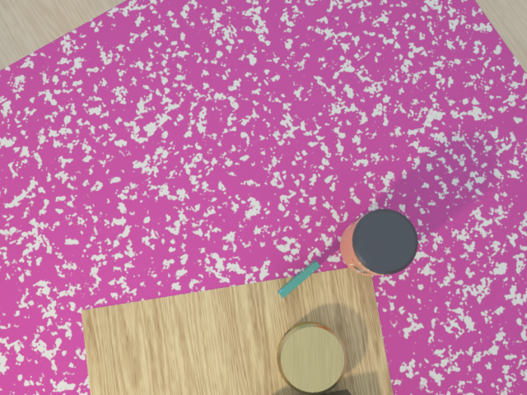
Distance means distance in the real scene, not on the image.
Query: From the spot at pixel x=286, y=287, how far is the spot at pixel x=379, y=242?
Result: 13.4 centimetres
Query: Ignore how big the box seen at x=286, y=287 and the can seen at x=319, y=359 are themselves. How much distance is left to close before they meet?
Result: 3.8 centimetres
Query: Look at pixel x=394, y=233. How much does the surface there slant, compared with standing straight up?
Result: 90 degrees
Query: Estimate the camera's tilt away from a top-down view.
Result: 8 degrees
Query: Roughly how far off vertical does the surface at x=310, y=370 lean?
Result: 90 degrees
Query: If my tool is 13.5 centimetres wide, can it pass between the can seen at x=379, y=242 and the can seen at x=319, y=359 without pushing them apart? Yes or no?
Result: no
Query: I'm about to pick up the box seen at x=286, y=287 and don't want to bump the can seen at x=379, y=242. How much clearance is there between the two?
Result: 3.3 centimetres
